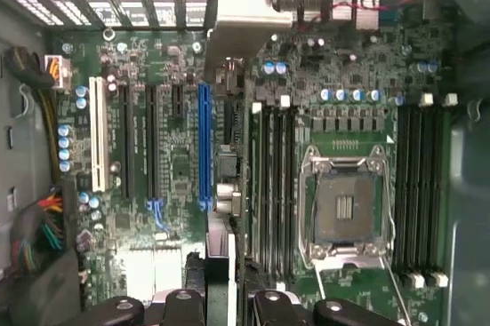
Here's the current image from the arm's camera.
**If a robot asked for the item further right, in the camera's view, chose wrongly, which did it take, the gpu or the CPU socket?**
The gpu

**Suppose a tracker confused the two and placed the CPU socket at the gpu's location. In the image, is its error toward the left or right?**
Left

**Assuming they are the same real size, which would fill less of this camera's frame, the gpu or the CPU socket?**
The CPU socket

**Does the CPU socket fail to be nearer the lens than the gpu?**
Yes

